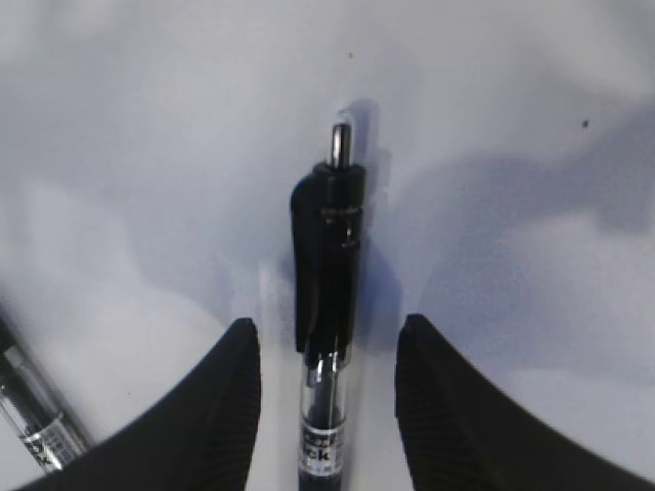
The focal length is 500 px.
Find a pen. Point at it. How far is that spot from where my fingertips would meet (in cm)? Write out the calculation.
Where the fingertips would meet: pixel (324, 331), depth ≈ 12.1 cm
Pen: pixel (329, 307), depth ≈ 11.4 cm
Forward = object depth - fingertip depth = 11.4 - 12.1 = -0.7 cm
Right of the fingertips ≈ 0.1 cm
Down from the fingertips ≈ -0.7 cm
Total distance = √(forward² + right² + down²) = √((-0.7)² + 0.1² + (-0.7)²) = 1.0 cm
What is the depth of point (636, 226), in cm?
11.0
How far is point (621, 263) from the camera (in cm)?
11.3
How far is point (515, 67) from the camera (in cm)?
10.0
